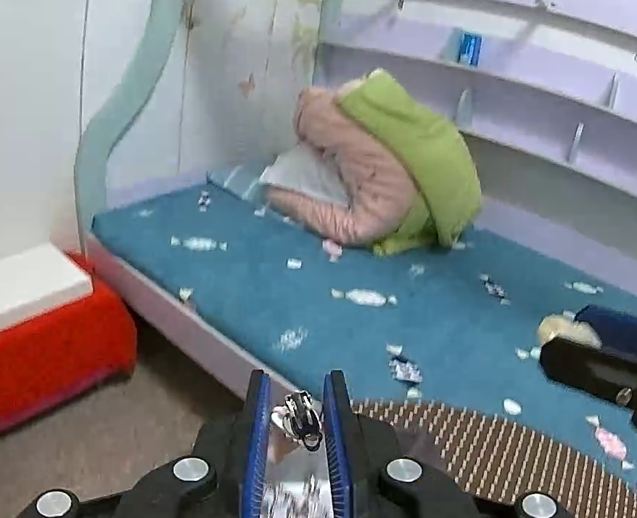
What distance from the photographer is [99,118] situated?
4.051 ft

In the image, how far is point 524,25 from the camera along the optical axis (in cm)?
140.8

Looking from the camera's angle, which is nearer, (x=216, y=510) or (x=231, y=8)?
(x=216, y=510)

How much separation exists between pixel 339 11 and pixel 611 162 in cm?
133.5

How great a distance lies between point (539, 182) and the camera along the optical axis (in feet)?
5.086

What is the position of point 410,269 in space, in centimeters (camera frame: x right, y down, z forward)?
(28.1, 3.2, 134.4)

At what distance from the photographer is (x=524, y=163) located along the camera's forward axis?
5.137 ft

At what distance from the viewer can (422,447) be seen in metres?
0.318

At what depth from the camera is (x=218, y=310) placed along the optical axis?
1029 mm

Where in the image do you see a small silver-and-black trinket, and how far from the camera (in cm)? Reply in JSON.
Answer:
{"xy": [299, 421], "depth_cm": 12.6}

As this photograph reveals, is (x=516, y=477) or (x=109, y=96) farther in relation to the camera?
(x=109, y=96)

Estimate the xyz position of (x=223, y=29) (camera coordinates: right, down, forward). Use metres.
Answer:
(-0.342, -0.857, 1.477)

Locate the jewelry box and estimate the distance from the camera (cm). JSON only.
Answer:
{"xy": [296, 503], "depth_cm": 31.9}

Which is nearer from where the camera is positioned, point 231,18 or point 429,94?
point 231,18

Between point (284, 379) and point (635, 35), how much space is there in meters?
1.607

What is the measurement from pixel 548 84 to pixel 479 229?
647 mm

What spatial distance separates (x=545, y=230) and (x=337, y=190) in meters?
0.847

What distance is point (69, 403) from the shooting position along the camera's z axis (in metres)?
1.157

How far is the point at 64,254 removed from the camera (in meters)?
1.296
